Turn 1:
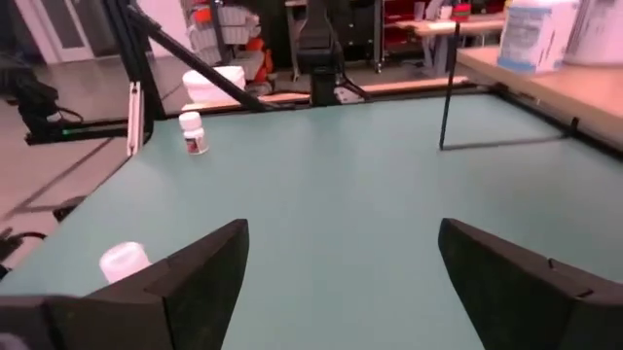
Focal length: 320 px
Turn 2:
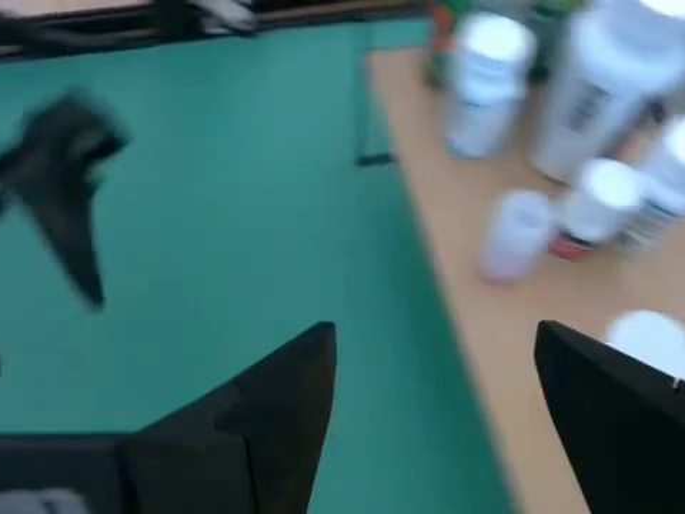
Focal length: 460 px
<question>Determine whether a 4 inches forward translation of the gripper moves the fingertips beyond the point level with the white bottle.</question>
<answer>no</answer>
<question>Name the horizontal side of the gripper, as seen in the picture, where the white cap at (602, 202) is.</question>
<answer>right</answer>
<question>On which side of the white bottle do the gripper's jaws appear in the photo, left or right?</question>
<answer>left</answer>
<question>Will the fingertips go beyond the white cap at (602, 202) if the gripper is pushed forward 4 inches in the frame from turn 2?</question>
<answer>no</answer>
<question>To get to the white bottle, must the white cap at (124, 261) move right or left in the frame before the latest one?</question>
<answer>right</answer>
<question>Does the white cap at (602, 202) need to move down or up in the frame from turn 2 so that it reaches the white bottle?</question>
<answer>up</answer>
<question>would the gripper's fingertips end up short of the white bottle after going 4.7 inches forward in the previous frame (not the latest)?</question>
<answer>yes</answer>
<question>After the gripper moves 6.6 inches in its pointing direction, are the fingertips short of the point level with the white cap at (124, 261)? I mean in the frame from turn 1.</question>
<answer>no</answer>
